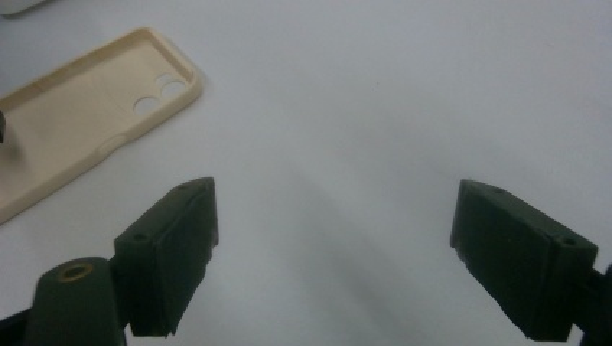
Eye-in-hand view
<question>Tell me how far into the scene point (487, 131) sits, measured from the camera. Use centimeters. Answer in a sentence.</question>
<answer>Point (487, 131) appears at a camera distance of 19.6 centimeters.</answer>
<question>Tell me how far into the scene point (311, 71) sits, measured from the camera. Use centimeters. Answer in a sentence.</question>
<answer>Point (311, 71) appears at a camera distance of 22.2 centimeters.</answer>
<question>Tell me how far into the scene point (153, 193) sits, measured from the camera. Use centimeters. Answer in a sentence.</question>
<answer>Point (153, 193) appears at a camera distance of 18.2 centimeters.</answer>
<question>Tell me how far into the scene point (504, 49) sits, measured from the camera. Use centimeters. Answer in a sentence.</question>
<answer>Point (504, 49) appears at a camera distance of 22.8 centimeters.</answer>
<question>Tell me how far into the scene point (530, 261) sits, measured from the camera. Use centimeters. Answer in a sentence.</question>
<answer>Point (530, 261) appears at a camera distance of 6.8 centimeters.</answer>
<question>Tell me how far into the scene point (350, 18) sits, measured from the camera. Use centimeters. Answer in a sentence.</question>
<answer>Point (350, 18) appears at a camera distance of 24.6 centimeters.</answer>
